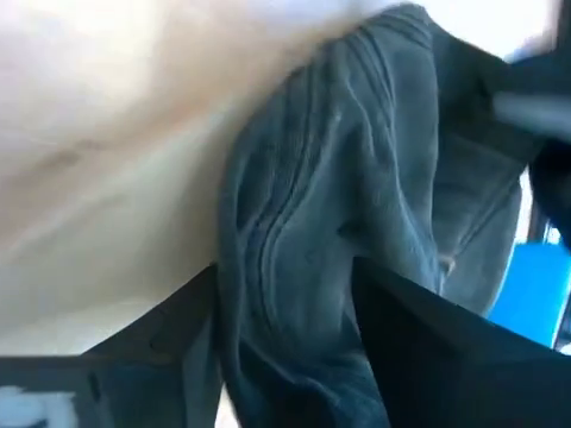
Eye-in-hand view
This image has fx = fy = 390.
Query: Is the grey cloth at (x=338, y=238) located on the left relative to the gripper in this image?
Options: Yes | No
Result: No
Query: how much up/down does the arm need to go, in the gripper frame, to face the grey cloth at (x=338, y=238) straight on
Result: 0.7 cm up
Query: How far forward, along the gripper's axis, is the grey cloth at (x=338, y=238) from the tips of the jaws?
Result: 1.2 cm
